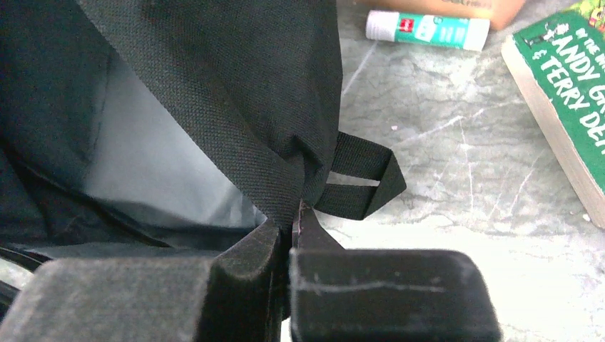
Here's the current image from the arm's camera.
(1) How far from the spot at (153, 192) is the spot at (546, 95), in centimetres? Digits only.
Solution: 28.3
(2) Camera distance of the glue stick, in centimetres? Digits only. If it isn't there, say "NOT_FOUND".
Solution: 21.2
